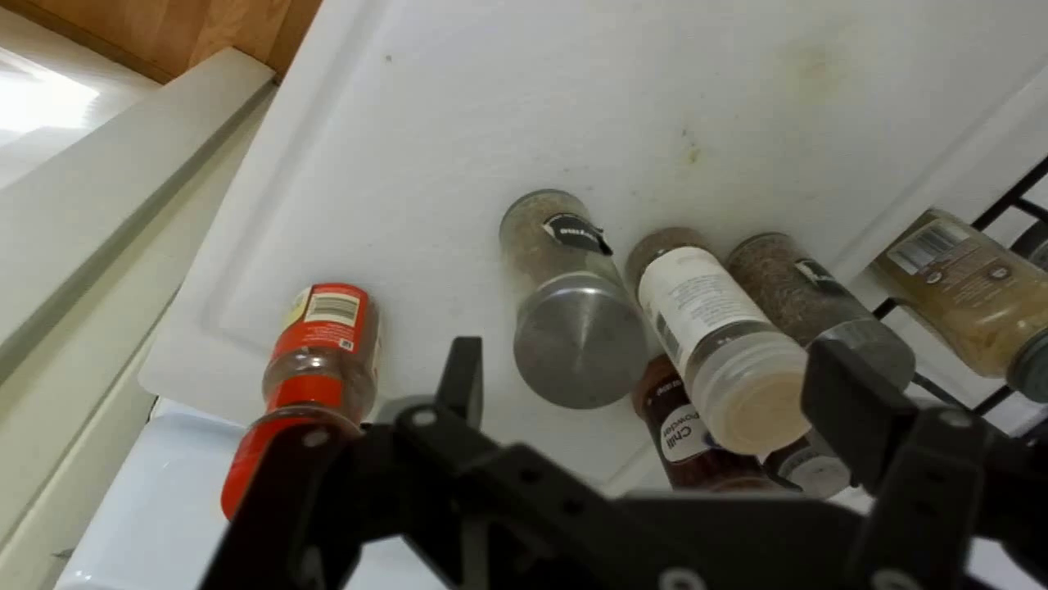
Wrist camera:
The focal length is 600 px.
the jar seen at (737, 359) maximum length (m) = 0.108
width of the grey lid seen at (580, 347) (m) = 0.042
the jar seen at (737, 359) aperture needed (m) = 0.038
